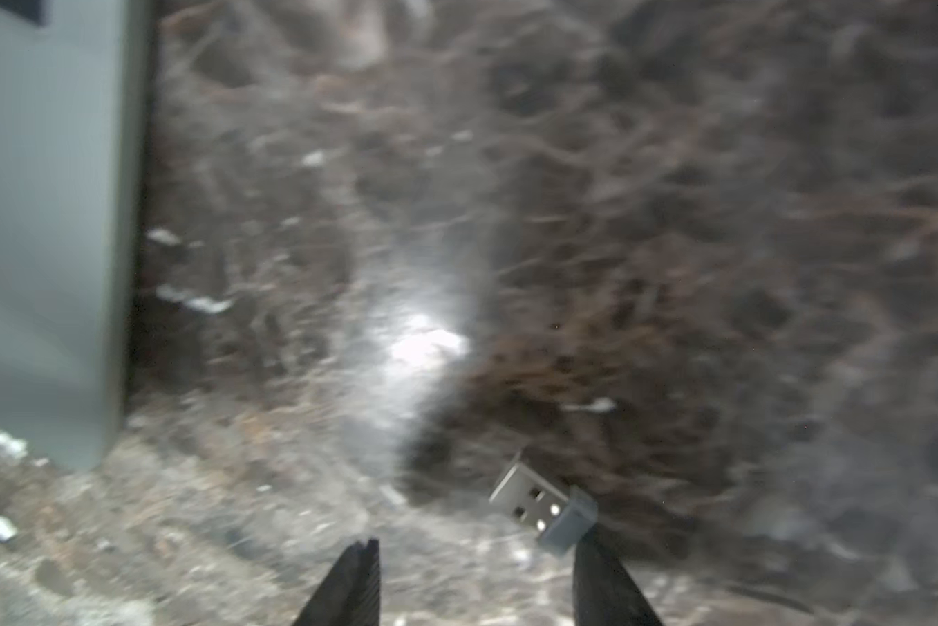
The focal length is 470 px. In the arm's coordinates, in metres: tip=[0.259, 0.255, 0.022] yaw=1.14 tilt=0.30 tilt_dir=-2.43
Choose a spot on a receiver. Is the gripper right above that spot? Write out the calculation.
Receiver: at (544, 507)
Going straight down, the gripper lands at: (484, 525)
Error right in the picture ~ 0.013 m
Error up in the picture ~ 0.010 m
Picture right, in the arm's axes = (cos(yaw), sin(yaw)) = (cos(1.14), sin(1.14)) = (0.418, 0.909)
Picture up, in the arm's axes = (-sin(yaw), cos(yaw)) = (-0.909, 0.418)
Move = error right * picture right + error up * picture up = 0.013 * (0.418, 0.909) + 0.010 * (-0.909, 0.418) = (-0.004, 0.016) m
New position = tip + move = (0.259, 0.255) + (-0.004, 0.016) = (0.255, 0.271) m
Distance to move = sqrt((-0.004)**2 + 0.016**2) = 0.016 m
Lined up (within 0.02 m)? 0.016 < 0.02, so yes
